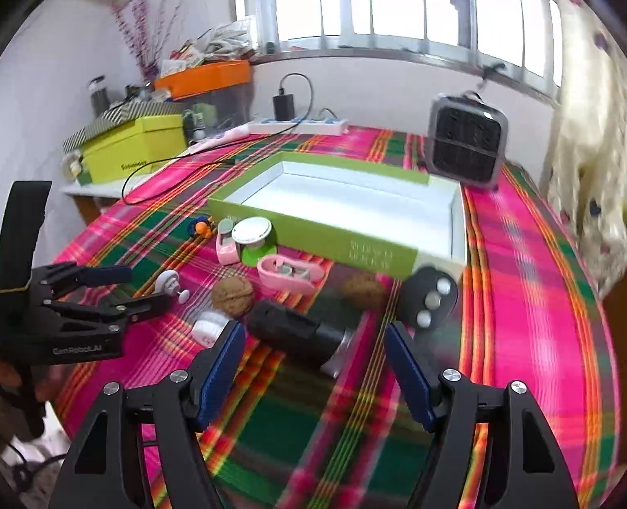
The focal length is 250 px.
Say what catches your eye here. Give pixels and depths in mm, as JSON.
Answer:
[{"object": "white-topped green stand", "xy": [253, 241], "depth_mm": 191}, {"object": "white cap", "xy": [208, 329], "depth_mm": 137}, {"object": "walnut", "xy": [232, 296], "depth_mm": 160}, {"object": "green box", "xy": [314, 236], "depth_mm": 204}, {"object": "heater", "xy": [467, 149], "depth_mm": 275}, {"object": "black cylinder", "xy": [297, 334], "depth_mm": 134}]

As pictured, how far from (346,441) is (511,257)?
0.237 meters

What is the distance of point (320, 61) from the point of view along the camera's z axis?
1.799ft

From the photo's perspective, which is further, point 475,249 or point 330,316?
point 475,249

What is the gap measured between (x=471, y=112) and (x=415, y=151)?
19.3 centimetres

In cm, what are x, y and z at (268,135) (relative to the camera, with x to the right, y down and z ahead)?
(-10.6, -28.1, 53.7)

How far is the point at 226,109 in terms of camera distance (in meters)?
0.610

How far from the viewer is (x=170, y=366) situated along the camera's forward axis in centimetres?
14.1

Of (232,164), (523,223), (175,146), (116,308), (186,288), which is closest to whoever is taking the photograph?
(116,308)

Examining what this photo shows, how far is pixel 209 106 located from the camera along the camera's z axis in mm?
559

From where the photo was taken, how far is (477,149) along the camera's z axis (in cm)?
26.6

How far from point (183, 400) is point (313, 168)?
312 millimetres

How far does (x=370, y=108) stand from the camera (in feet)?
1.940

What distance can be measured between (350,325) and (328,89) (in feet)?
2.210

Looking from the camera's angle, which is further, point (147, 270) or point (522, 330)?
point (147, 270)

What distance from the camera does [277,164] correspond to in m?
0.334

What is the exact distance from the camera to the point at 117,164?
431mm

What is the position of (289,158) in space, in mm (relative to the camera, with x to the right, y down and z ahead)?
(-33, -134, 332)
